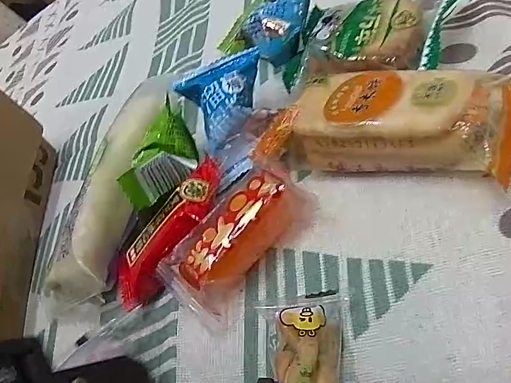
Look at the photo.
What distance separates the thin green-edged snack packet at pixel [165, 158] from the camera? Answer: 21.5 cm
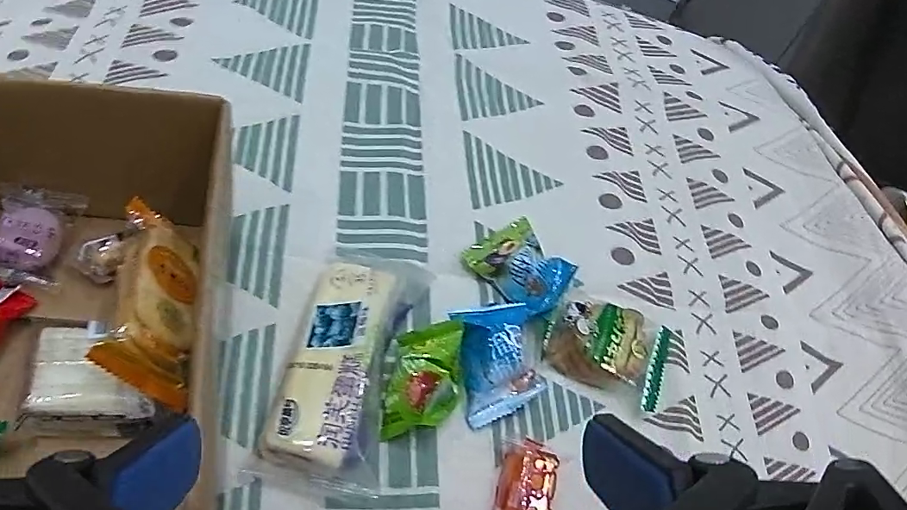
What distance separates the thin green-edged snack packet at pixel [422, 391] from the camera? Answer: 29.3 cm
